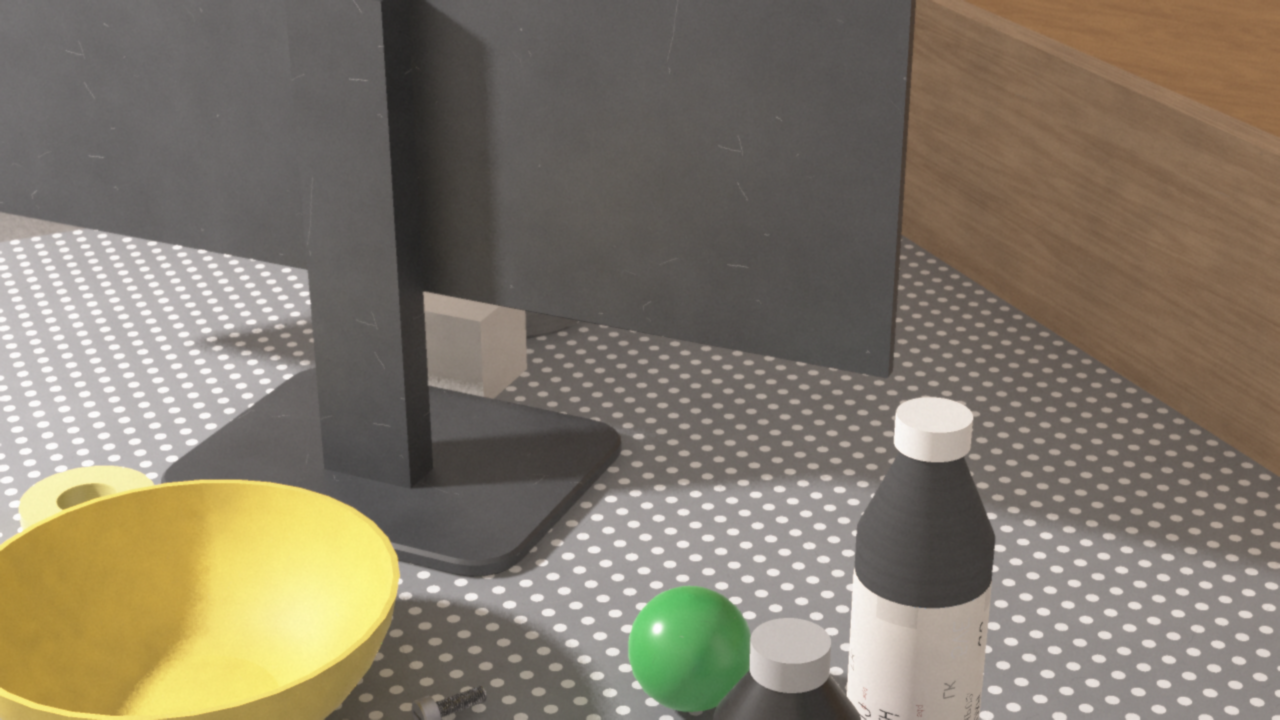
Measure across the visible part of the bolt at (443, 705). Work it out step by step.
True size ≈ 3.6 cm
Edge pixels: (412, 712), (486, 697)
Size in pixels = sqrt((486 - 412)^2 + (712 - 697)^2) = 76 px
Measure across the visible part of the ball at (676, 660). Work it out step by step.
True size ≈ 5.5 cm
Edge pixels: (647, 693), (729, 601)
Size in pixels = sqrt((729 - 647)^2 + (693 - 601)^2) = 123 px
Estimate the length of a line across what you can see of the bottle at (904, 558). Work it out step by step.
True size ≈ 5.4 cm
Edge pixels: (855, 555), (992, 564)
Size in pixels = sqrt((992 - 855)^2 + (564 - 555)^2) = 137 px
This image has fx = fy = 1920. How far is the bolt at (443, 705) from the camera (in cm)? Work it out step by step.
Depth = focal length * true size / size in pixels = 1920 * 3.6 / 76 = 90.9 cm
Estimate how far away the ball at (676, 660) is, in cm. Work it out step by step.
Depth = focal length * true size / size in pixels = 1920 * 5.5 / 123 = 85.9 cm
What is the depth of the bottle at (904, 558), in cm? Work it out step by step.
Depth = focal length * true size / size in pixels = 1920 * 5.4 / 137 = 75.7 cm
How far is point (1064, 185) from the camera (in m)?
1.208
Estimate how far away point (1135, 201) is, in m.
1.147
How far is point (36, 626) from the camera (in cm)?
89.0
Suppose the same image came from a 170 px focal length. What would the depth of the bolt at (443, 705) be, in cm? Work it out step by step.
Depth = focal length * true size / size in pixels = 170 * 3.6 / 76 = 8.1 cm
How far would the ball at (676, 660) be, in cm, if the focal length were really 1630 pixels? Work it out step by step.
Depth = focal length * true size / size in pixels = 1630 * 5.5 / 123 = 72.9 cm
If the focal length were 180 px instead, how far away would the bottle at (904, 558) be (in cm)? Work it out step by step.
Depth = focal length * true size / size in pixels = 180 * 5.4 / 137 = 7.1 cm
